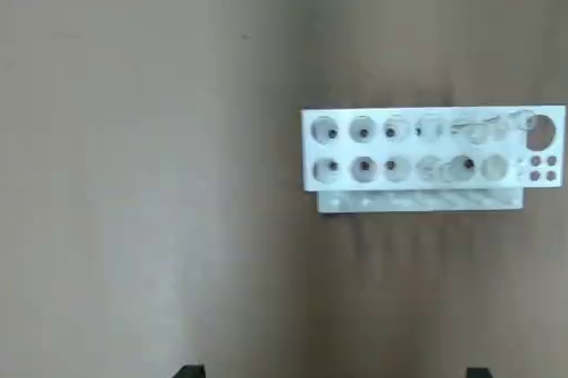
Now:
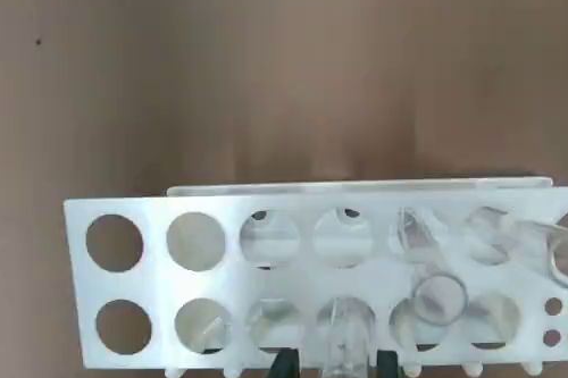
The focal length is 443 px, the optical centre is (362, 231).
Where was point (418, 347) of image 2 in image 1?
[461, 180]
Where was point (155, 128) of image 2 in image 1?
[306, 86]
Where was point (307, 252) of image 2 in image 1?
[412, 135]
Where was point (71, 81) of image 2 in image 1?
[260, 59]
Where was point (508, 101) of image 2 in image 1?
[503, 73]
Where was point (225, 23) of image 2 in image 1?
[349, 28]
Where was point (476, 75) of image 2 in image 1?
[486, 58]
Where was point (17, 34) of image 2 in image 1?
[233, 33]
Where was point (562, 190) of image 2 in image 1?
[526, 107]
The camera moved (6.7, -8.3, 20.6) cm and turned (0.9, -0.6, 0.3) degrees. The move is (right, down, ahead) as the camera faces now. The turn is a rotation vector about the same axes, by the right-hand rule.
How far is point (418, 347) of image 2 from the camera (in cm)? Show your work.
In image 1: (461, 180)
Lens distortion: small
Without the rotation = (461, 180) rotated by (-0.9, 0.6, -0.3) degrees = (465, 186)
Shift in y = 186 - 347 = -161 px
Pixels from centre = 186 - 231 = -45 px
Depth = (focal length * move down - pixels from centre * move ahead) / shift = (443 * (-8.3) - (-45) * 20.6) / (-161) = (-3676.9 - (-927)) / (-161) = -2749.9 / (-161) = 17.1 cm
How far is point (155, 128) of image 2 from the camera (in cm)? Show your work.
In image 1: (306, 86)
Lens distortion: small
Without the rotation = (306, 86) rotated by (-0.9, 0.6, -0.3) degrees = (310, 94)
Shift in x = 310 - 155 = 155 px
Pixels from centre = 310 - 362 = -52 px
Depth = (focal length * move right - pixels from centre * move ahead) / shift = (443 * 6.7 - (-52) * 20.6) / 155 = (2968.1 - (-1071.2)) / 155 = 4039.3 / 155 = 26.1 cm
